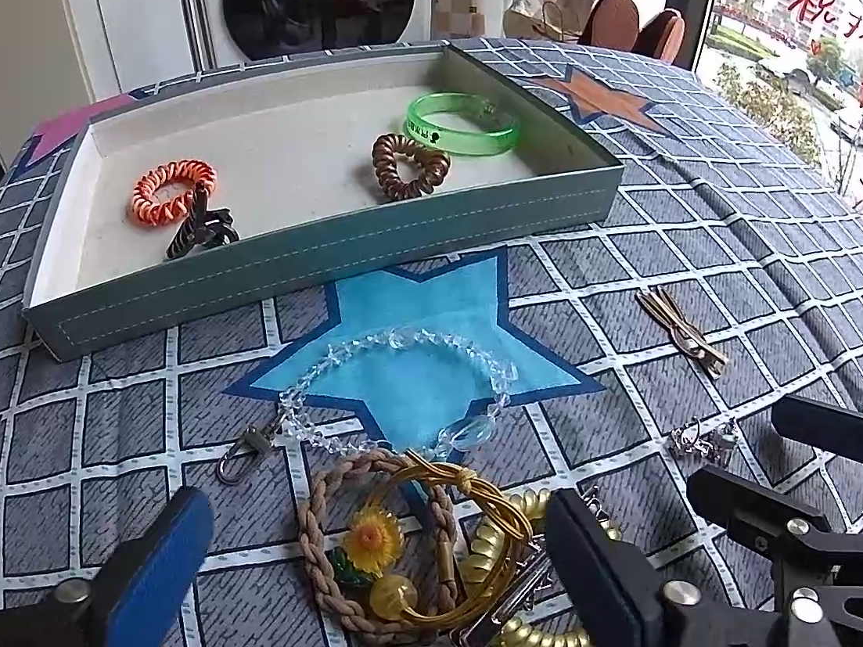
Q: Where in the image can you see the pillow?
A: I'd need a view that shows the pillow, and this one doesn't.
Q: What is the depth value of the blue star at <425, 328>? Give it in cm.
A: 19 cm
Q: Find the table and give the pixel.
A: <723, 265>
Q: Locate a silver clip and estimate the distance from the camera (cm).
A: <500, 612>, 11 cm
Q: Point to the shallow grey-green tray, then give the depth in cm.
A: <323, 249>, 19 cm
